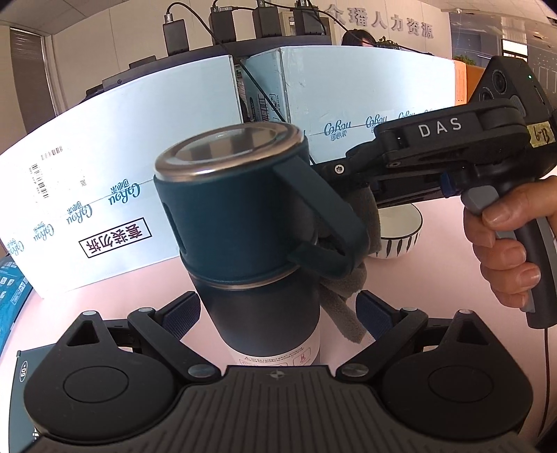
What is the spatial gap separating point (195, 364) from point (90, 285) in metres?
0.427

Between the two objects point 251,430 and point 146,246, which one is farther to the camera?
point 146,246

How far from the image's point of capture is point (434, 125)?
9.0 cm

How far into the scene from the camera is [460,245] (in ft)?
1.085

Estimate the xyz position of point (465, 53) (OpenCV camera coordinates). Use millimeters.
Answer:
(4092, -3935, 3479)

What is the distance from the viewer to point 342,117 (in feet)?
1.207

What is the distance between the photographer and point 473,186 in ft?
0.393

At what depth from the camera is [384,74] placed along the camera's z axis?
13.87 inches

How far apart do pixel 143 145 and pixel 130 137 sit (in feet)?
0.072

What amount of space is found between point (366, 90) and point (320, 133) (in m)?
0.114

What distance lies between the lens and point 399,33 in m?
3.327

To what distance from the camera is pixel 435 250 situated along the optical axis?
33.1 centimetres

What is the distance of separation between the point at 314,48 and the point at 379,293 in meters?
0.334

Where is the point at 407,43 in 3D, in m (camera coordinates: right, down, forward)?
(2.454, -3.593, 3.460)

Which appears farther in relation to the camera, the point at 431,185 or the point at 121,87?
the point at 121,87

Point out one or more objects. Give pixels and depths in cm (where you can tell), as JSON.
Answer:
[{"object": "dark blue thermos flask", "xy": [240, 223]}, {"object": "pink tabletop", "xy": [418, 279], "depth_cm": 29.5}]

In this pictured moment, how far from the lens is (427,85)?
39.9 centimetres

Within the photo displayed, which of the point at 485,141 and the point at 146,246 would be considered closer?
the point at 485,141
